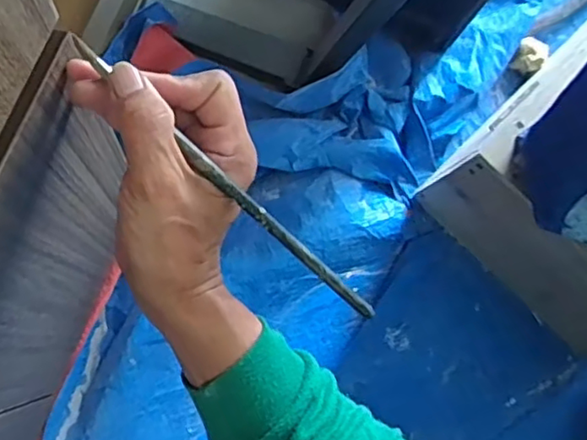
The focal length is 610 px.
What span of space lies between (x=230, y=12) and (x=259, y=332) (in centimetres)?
61.3

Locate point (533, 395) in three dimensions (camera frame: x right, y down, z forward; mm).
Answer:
(277, 207, 796)

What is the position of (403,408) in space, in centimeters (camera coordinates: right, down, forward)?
(12.2, 21.9, 75.9)

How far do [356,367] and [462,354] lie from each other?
0.129m

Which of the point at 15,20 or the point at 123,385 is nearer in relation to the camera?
the point at 15,20

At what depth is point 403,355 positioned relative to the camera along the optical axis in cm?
76.4

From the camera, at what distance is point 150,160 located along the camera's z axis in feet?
0.942

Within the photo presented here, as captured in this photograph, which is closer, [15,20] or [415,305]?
[15,20]

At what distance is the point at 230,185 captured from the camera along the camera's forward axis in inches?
12.20

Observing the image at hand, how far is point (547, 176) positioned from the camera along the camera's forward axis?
1.893 ft

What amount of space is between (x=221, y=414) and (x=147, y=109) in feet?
0.568

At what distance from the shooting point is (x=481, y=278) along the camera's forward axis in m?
0.807

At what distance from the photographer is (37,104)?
0.991 feet

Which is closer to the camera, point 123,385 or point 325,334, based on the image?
point 123,385

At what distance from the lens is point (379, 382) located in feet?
2.493

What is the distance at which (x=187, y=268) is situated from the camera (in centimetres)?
31.7

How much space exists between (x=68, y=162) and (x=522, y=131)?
436 millimetres

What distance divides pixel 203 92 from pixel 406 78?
54.4cm

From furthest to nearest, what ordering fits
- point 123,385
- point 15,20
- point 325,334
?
point 325,334 → point 123,385 → point 15,20

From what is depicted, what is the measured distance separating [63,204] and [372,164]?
0.440 meters

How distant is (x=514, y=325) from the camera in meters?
0.802

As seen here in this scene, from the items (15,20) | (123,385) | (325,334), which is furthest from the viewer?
(325,334)

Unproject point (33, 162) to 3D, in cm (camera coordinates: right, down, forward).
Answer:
(-14.8, -3.3, 32.8)
